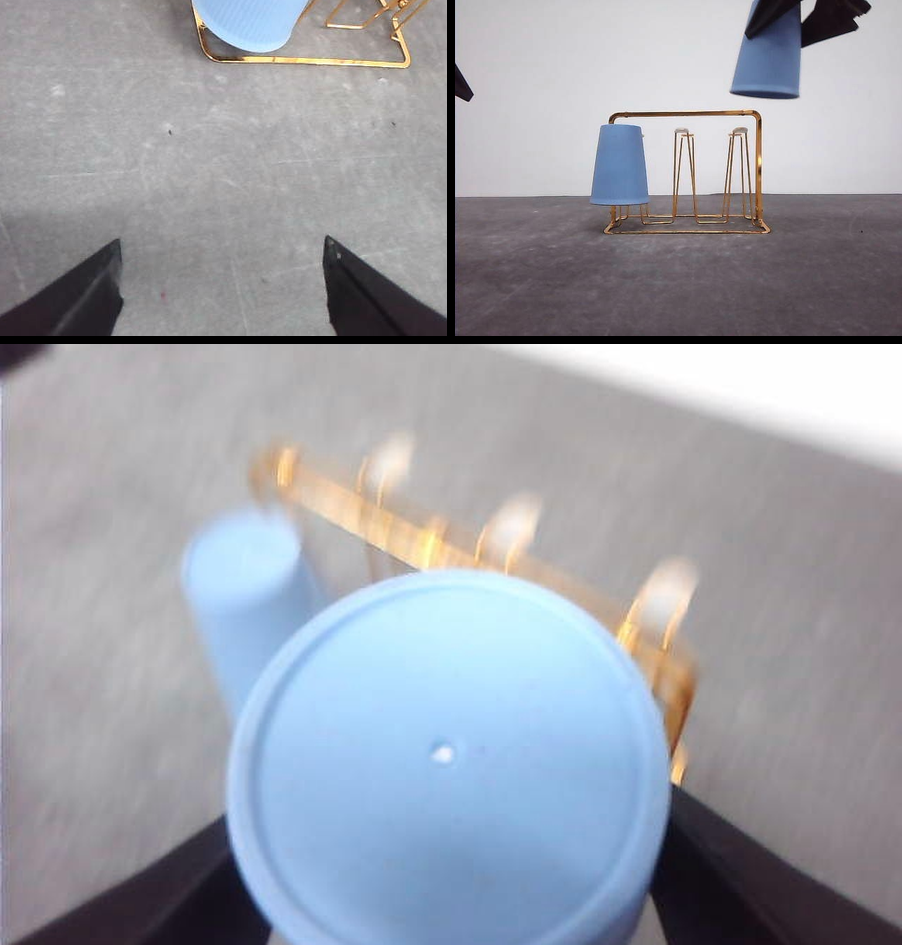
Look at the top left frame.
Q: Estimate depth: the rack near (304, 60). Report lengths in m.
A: 0.382 m
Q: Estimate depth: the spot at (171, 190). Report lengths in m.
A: 0.287 m
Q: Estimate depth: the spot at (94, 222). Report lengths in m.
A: 0.260 m
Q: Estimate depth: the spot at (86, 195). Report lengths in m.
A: 0.266 m
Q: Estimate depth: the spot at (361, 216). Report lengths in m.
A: 0.336 m
